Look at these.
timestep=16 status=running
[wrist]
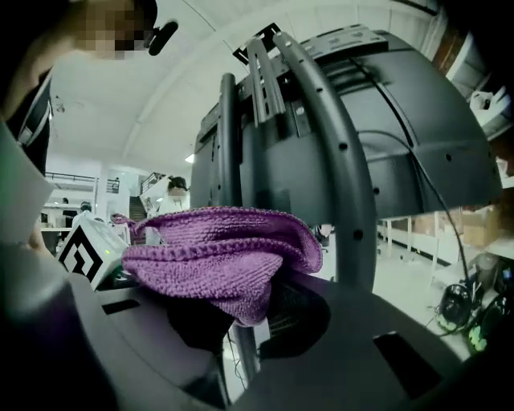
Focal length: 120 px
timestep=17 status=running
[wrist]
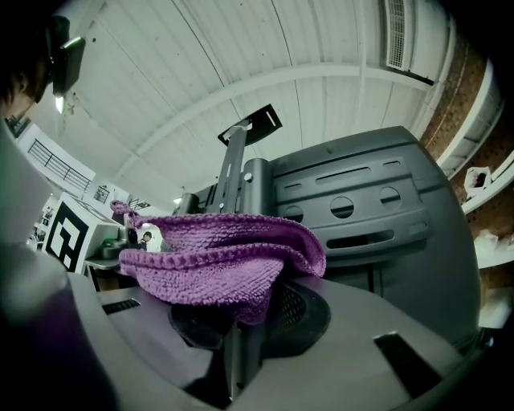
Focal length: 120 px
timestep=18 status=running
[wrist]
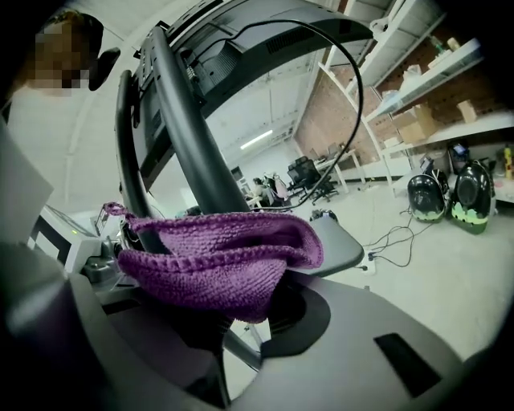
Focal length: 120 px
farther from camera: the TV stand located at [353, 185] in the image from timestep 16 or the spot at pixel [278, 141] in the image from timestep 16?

The spot at pixel [278, 141] in the image from timestep 16, by depth.

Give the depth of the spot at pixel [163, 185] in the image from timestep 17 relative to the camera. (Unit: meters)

Roughly 2.418 m.

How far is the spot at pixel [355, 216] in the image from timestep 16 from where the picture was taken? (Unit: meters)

It's 0.104 m away.

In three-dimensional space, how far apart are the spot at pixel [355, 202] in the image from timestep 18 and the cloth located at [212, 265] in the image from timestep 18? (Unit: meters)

2.174 m or so.

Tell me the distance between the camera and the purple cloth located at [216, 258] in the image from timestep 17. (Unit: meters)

0.061 m, roughly.

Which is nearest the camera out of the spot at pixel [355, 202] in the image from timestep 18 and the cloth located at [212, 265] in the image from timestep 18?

That would be the cloth located at [212, 265] in the image from timestep 18.

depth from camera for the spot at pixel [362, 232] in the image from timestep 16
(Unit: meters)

That's 0.100 m.

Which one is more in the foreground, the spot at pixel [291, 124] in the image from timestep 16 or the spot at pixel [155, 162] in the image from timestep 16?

The spot at pixel [291, 124] in the image from timestep 16, I think.

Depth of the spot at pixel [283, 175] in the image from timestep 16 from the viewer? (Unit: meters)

That's 0.244 m.

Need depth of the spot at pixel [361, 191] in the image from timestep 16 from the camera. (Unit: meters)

Roughly 0.102 m from the viewpoint.

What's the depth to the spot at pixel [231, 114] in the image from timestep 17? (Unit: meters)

Depth: 1.239 m.

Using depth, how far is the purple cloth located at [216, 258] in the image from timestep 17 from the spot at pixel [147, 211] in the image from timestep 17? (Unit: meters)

Straight line: 6.285 m.

